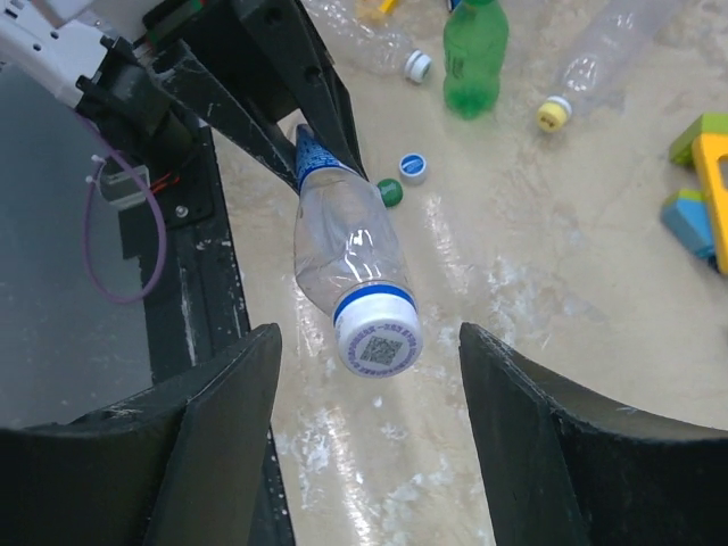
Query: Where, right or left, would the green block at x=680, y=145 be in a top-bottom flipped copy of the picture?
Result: right
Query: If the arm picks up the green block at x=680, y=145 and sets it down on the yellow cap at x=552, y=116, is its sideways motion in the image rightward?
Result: no
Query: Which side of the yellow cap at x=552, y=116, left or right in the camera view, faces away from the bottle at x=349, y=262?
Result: right
